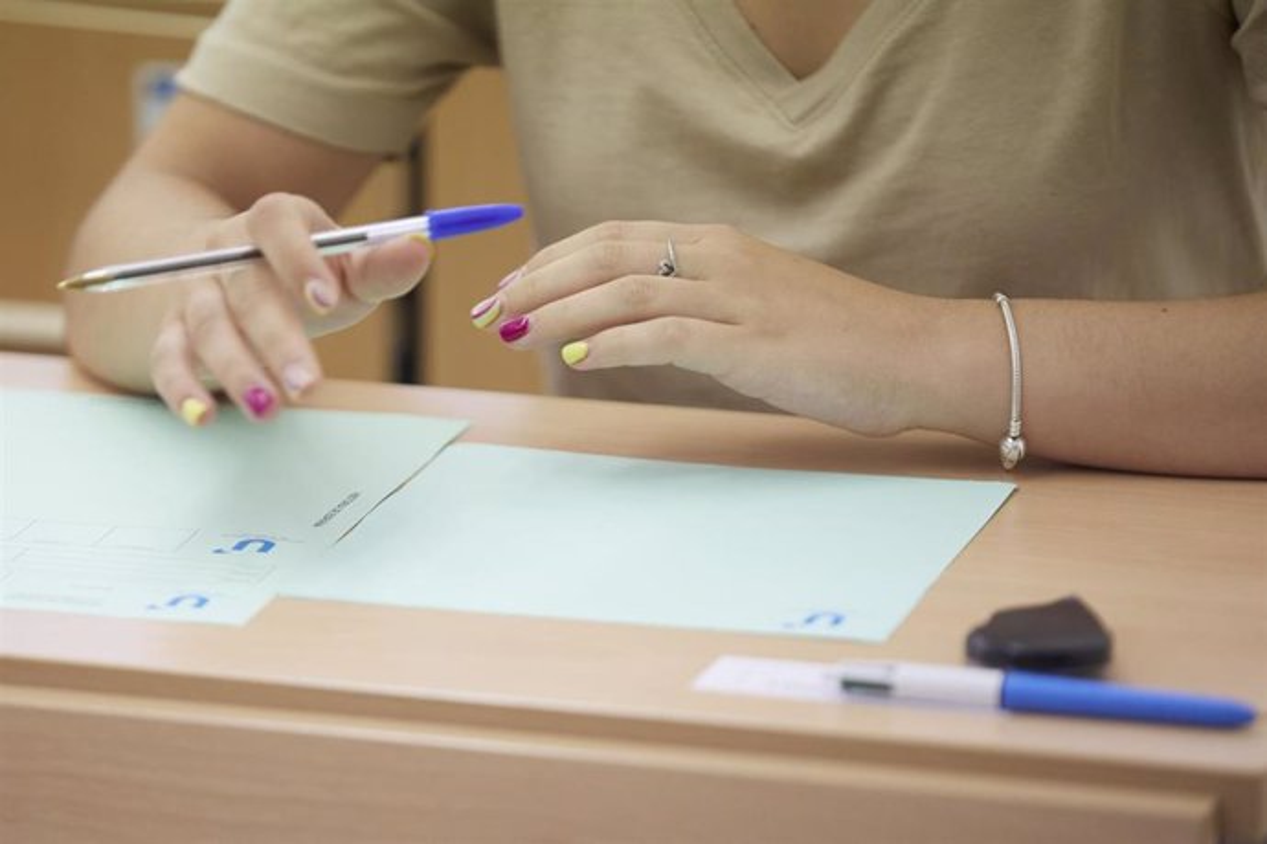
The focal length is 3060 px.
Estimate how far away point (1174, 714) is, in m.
0.864
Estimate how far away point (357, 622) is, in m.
0.950
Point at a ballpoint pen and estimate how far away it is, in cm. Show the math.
Position in the image: (322, 243)
Edge pixels: (57, 287), (520, 210)
Span in the image = √((520 - 57)² + (287 - 210)²) = 469 px
Physical span ≈ 16.8 cm
Depth = focal length · physical span / span in the image = 3060 · 16.8 / 469 = 109.6 cm
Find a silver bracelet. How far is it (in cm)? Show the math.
Position in the image: (1014, 422)
Edge pixels: (1005, 296), (1012, 468)
Span in the image = √((1012 - 1005)² + (468 - 296)²) = 172 px
Physical span ≈ 6.3 cm
Depth = focal length · physical span / span in the image = 3060 · 6.3 / 172 = 112.1 cm
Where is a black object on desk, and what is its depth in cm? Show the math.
Position in the image: (1043, 637)
Edge pixels: (968, 641), (1111, 637)
Span in the image = √((1111 - 968)² + (641 - 637)²) = 143 px
Physical span ≈ 4.2 cm
Depth = focal length · physical span / span in the image = 3060 · 4.2 / 143 = 89.9 cm
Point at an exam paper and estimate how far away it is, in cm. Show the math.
Position in the image: (658, 544)
Edge pixels: (305, 566), (966, 544)
Span in the image = √((966 - 305)² + (566 - 544)²) = 661 px
Physical span ≈ 22.1 cm
Depth = focal length · physical span / span in the image = 3060 · 22.1 / 661 = 102.3 cm
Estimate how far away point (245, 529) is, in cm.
104.5
